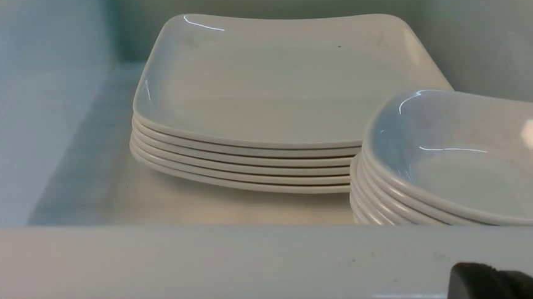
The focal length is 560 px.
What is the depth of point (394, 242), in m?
0.160
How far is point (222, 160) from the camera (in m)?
0.363
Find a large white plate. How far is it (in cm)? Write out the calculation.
Location: (256, 83)
Edges: (140, 82), (446, 81)
Size in the image = sqrt((446 - 140)**2 + (82 - 81)**2) = 306 px
Real size ~ 23.4 cm
Distance from the camera = focal length * real size / size in the image = 560 * 23.4 / 306 = 42.8 cm
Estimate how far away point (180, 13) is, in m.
0.563
